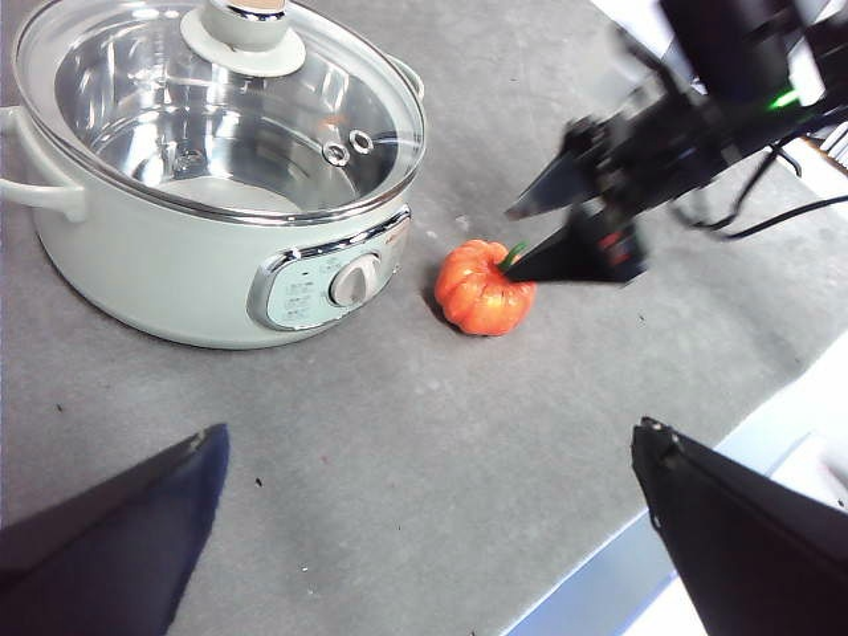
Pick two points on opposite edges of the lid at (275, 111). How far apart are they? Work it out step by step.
True size ≈ 23.4 cm
Edge pixels: (31, 111), (422, 111)
Size in pixels = 422 - 31 = 391 px
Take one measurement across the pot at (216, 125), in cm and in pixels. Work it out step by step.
True size ≈ 20.7 cm
Edge pixels: (43, 174), (415, 174)
Size in pixels = 415 - 43 = 372 px
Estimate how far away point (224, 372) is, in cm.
41.5
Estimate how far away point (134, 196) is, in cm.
30.8
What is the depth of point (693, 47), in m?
0.319
